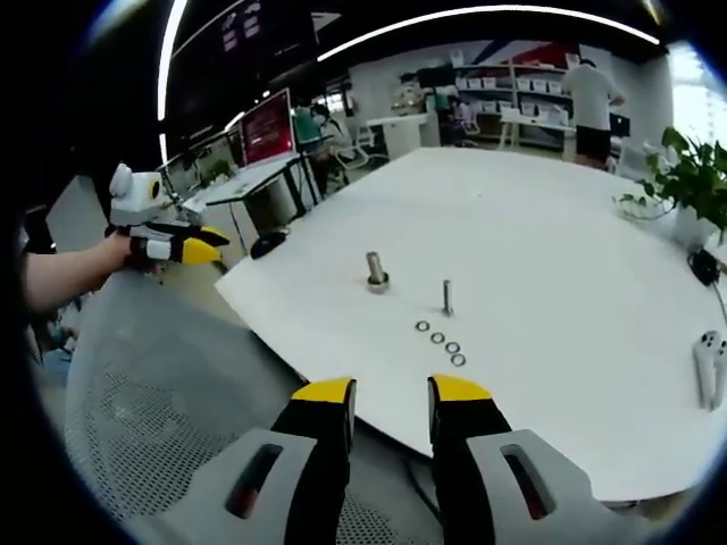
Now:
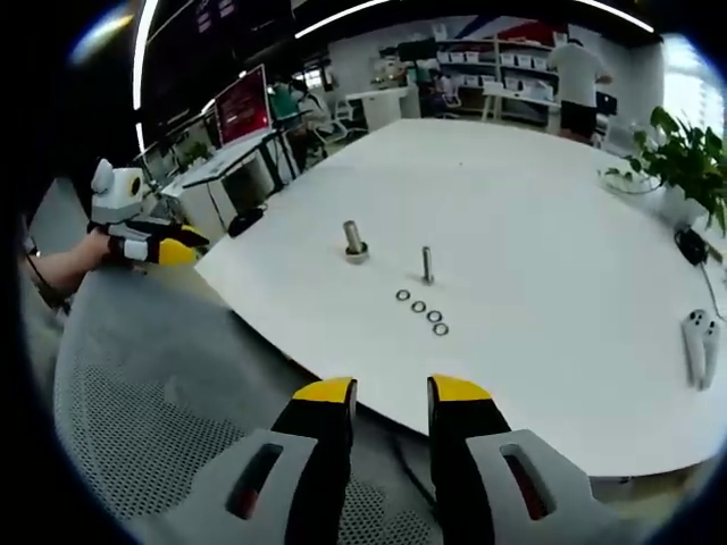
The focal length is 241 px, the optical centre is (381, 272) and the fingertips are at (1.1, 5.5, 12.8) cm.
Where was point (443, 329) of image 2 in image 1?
[460, 360]
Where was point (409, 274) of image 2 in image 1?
[429, 305]
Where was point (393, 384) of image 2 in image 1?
[409, 414]
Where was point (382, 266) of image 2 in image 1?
[402, 296]
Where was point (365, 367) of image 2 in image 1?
[382, 394]
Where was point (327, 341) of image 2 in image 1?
[346, 367]
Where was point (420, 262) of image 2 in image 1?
[441, 295]
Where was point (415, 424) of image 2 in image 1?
[425, 448]
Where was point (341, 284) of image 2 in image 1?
[361, 313]
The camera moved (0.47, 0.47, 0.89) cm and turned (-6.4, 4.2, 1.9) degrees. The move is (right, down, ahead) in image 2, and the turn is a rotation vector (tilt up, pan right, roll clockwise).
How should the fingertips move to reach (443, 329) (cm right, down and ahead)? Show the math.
Match in image 1: (460, 360)
Lens distortion: small
With the camera's turn undone = (460, 360) rotated by (6.4, -4.2, -1.9) degrees = (441, 327)
Shift in x = 441 - 443 = -2 px, too small to triangulate
Estimated depth: about 27.2 cm
Right of the camera: about 7.2 cm
Down from the camera: about 6.8 cm
From the fingertips = (right, down, depth) - fingertips = (7.2, 6.8, 27.2) - (1.1, 5.5, 12.8) = (6.1, 1.3, 14.4) cm
Would closing now pinch that exact spot? no
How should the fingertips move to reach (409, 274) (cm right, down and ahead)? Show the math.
Match in image 1: (429, 305)
Lens distortion: small
With the camera's turn undone = (429, 305) rotated by (6.4, -4.2, -1.9) degrees = (411, 276)
Shift in x = 411 - 409 = 2 px, too small to triangulate
Estimated depth: about 34.2 cm
Right of the camera = (x - centre x) * depth / focal length = (409 - 381) * 34.2 / 241 = 4.0 cm
Down from the camera = (y - centre y) * depth / focal length = (274 - 272) * 34.2 / 241 = 0.3 cm
From the fingertips = (right, down, depth) - fingertips = (4.0, 0.3, 34.2) - (1.1, 5.5, 12.8) = (2.9, -5.2, 21.4) cm
Would closing now pinch that exact spot? no
